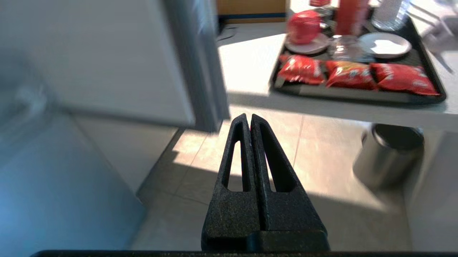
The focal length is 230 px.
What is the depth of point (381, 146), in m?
1.046
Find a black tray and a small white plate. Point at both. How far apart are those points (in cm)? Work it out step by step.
Black tray: pixel (390, 96), depth ≈ 38.8 cm
Small white plate: pixel (318, 45), depth ≈ 55.1 cm
Offset in the image plane ≈ 15.9 cm
Depth offset = 55.1 - 38.8 = 16.3 cm
Distance = √(offset in the image plane² + depth offset²) = √(15.9² + 16.3²) = 22.8 cm
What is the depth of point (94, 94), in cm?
50.1
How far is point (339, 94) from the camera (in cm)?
41.6
